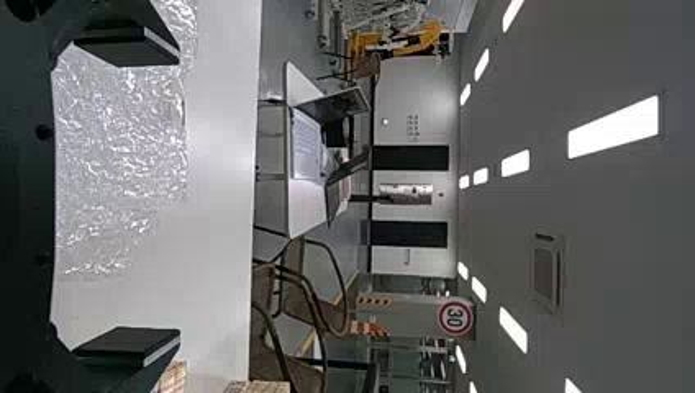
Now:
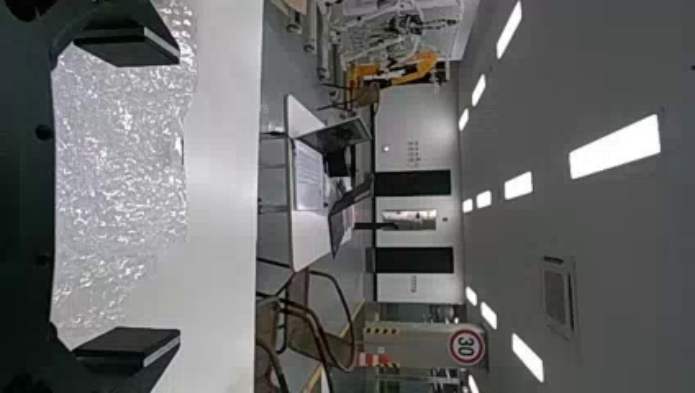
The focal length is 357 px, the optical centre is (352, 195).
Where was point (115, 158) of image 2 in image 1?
[120, 115]
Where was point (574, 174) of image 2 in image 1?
[571, 153]
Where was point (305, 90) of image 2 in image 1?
[305, 58]
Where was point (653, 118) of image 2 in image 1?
[654, 99]
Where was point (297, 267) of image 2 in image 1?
[292, 235]
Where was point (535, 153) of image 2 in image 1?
[534, 131]
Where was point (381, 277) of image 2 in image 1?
[375, 249]
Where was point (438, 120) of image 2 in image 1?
[439, 94]
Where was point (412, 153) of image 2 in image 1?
[411, 127]
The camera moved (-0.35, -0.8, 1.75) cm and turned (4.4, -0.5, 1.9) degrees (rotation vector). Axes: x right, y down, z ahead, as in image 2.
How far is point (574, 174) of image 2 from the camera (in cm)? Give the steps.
Match in image 1: (571, 153)
Lens distortion: small
Without the rotation = (571, 153) rotated by (-4.4, 0.5, -1.9) degrees = (573, 173)
Parallax in x = 573 - 574 = -1 px, too small to triangulate
Depth by eye ~ 330.3 cm
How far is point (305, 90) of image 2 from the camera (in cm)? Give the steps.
Match in image 1: (305, 58)
Lens distortion: small
Without the rotation = (305, 58) rotated by (-4.4, 0.5, -1.9) degrees = (305, 90)
Parallax in x = 305 - 305 = 0 px, too small to triangulate
Depth by eye ~ 382.1 cm
